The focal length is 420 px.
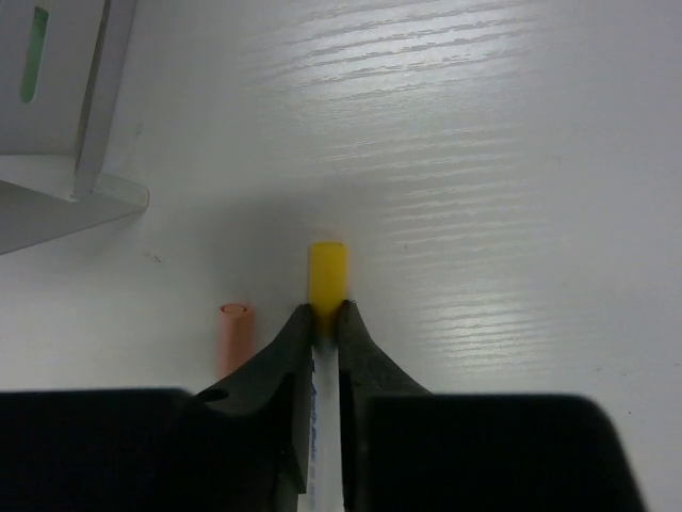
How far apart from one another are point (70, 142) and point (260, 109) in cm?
5.4

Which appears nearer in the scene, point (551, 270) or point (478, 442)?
point (478, 442)

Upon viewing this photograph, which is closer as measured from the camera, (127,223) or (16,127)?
(16,127)

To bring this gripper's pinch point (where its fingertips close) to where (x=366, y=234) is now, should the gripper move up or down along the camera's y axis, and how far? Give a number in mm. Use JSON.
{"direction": "up", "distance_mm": 28}

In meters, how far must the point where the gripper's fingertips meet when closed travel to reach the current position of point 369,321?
0.01

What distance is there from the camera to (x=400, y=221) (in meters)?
0.14

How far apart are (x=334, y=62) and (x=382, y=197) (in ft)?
0.15

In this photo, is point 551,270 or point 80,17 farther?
point 551,270

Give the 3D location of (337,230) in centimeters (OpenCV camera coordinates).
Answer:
(-0.2, -1.0, 14.3)

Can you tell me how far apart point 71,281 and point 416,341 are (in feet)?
0.41

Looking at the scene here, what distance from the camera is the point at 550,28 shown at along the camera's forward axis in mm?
128

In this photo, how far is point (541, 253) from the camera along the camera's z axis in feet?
0.48

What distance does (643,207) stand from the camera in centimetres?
14.2

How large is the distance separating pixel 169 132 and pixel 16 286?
7.9 centimetres

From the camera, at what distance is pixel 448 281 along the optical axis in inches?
5.83

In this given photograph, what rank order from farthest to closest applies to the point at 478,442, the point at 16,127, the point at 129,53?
the point at 129,53 → the point at 16,127 → the point at 478,442

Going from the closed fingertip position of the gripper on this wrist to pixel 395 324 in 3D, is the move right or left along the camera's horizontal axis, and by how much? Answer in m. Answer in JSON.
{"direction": "right", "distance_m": 0.024}

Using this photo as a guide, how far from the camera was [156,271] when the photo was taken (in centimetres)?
14.6

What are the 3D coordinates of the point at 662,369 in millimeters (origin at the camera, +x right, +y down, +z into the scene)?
(121, 42, 157)

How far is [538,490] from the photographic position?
29 millimetres

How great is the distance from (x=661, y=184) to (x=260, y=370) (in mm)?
143

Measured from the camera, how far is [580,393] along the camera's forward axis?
0.522ft

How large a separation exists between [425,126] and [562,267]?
6.9 centimetres

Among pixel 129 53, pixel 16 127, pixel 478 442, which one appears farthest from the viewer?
pixel 129 53

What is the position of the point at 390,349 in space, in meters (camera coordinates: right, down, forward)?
(0.017, 0.033, 0.154)

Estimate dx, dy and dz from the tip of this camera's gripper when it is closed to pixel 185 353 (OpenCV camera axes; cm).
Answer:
(-5.2, 1.5, 0.5)

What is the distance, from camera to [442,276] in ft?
0.48
